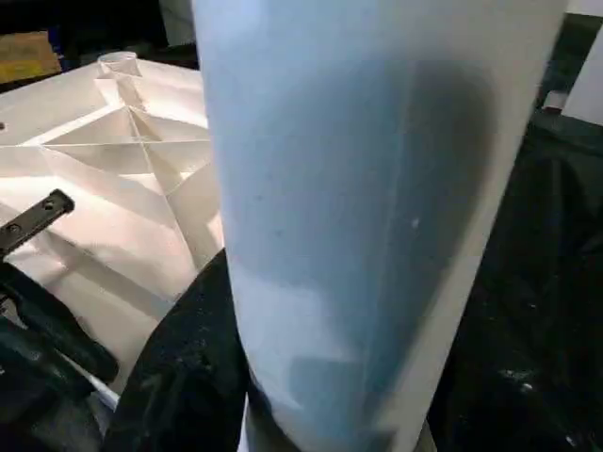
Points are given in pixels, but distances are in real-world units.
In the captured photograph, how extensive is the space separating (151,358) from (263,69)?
0.161ft

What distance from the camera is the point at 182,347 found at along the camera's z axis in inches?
2.51

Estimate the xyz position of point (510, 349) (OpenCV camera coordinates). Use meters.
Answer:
(0.036, 0.020, 0.063)

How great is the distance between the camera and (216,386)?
6.4cm

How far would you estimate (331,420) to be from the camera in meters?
0.066

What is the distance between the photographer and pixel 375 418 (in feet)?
0.220

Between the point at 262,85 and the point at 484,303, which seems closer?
the point at 262,85

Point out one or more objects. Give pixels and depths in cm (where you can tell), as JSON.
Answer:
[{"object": "leg", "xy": [367, 217], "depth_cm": 4.6}, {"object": "ribbed underside", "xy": [114, 169]}]

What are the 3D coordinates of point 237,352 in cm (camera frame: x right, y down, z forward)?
(-1.1, 2.2, 6.9)

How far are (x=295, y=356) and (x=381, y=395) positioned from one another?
17 millimetres

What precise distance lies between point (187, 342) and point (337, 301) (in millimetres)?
29

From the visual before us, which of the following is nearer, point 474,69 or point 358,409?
point 474,69

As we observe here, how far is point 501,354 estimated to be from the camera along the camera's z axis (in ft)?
0.206

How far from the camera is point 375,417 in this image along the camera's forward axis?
2.63 inches

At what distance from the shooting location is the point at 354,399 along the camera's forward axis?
0.207 ft

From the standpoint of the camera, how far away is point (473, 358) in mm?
65
